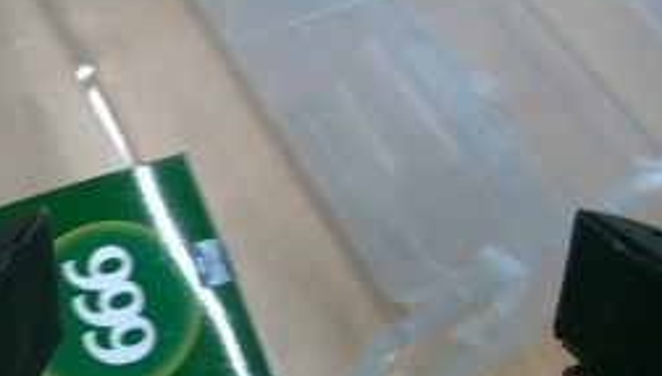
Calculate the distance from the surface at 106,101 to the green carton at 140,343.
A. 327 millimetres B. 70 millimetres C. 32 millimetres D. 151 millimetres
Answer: D.
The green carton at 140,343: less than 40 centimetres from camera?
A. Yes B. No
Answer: A.
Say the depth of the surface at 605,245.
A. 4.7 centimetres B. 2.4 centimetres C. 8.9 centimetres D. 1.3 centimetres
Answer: C.
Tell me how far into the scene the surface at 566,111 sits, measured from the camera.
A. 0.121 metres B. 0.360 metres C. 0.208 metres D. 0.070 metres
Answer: B.
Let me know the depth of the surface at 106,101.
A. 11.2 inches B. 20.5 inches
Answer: A.
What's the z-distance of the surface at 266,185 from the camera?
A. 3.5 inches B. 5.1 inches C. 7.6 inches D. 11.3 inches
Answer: D.
